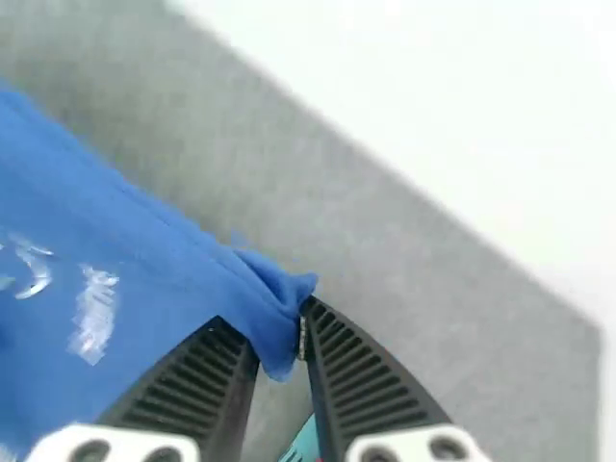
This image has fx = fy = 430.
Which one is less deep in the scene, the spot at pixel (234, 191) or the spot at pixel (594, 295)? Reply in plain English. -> The spot at pixel (234, 191) is closer to the camera.
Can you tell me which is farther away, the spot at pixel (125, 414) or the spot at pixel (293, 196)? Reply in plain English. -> Probably the spot at pixel (293, 196).
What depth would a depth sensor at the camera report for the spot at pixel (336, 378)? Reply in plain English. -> Maybe 9.6 cm.
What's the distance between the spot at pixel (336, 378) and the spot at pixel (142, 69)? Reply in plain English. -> Roughly 39.1 cm.
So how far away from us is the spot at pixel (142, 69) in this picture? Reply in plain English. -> Depth: 40.1 cm.
